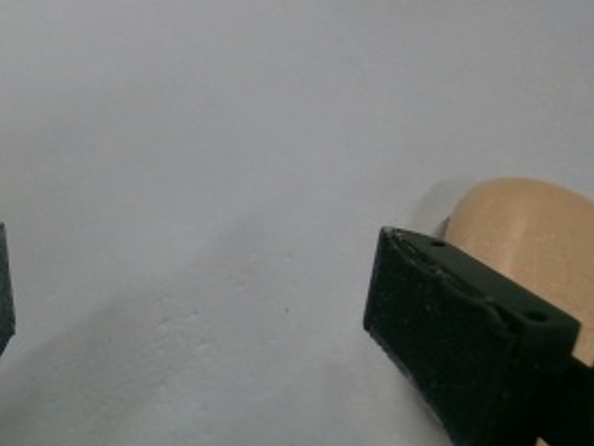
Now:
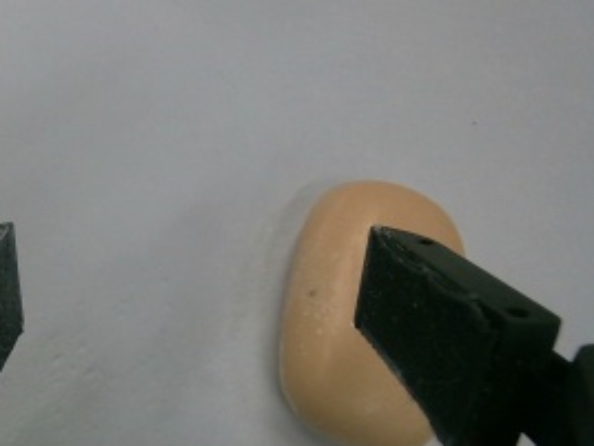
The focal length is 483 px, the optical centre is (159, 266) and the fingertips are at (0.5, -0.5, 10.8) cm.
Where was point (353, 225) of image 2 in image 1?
[508, 222]
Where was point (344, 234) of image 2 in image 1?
[498, 231]
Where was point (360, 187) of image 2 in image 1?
[507, 185]
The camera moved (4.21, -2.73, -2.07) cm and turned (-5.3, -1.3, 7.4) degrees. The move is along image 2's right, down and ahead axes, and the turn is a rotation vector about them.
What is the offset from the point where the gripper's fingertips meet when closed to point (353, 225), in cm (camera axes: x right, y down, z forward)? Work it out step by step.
In image 1: (508, 222)
Lens distortion: small
Corrected for the turn = (508, 222) rotated by (5.3, 1.3, -7.4) degrees = (519, 128)
Parallax in x = 519 − 353 = 166 px
Pixels from centre = 519 − 159 = 360 px
Depth = (focal length × move right − pixels from centre × move ahead) / parallax = (483 × 4.21 − 360 × (-2.07)) / 166 = (2033.43 − (-745.2)) / 166 = 2778.63 / 166 = 16.7 cm
Right of the camera = (x − centre x) × depth / focal length = (353 − 159) × 16.7 / 483 = 6.7 cm
Down from the camera = (y − centre y) × depth / focal length = (225 − 266) × 16.7 / 483 = -1.4 cm
From the fingertips = (right, down, depth) − fingertips = (6.7, -1.4, 16.7) − (0.5, -0.5, 10.8) = (6.2, -0.9, 5.9) cm
Is that point where the fingertips would close? no
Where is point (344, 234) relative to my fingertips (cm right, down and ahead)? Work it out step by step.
In image 1: (498, 231)
Lens distortion: small
Corrected for the turn = (498, 231) rotated by (5.3, 1.3, -7.4) degrees = (509, 139)
Parallax in x = 509 − 344 = 165 px
Pixels from centre = 509 − 159 = 350 px
Depth = (focal length × move right − pixels from centre × move ahead) / parallax = (483 × 4.21 − 350 × (-2.07)) / 165 = (2033.43 − (-724.5)) / 165 = 2757.93 / 165 = 16.7 cm
Right of the camera = (x − centre x) × depth / focal length = (344 − 159) × 16.7 / 483 = 6.4 cm
Down from the camera = (y − centre y) × depth / focal length = (234 − 266) × 16.7 / 483 = -1.1 cm
From the fingertips = (right, down, depth) − fingertips = (6.4, -1.1, 16.7) − (0.5, -0.5, 10.8) = (5.9, -0.6, 5.9) cm
Is that point where the fingertips would close? no
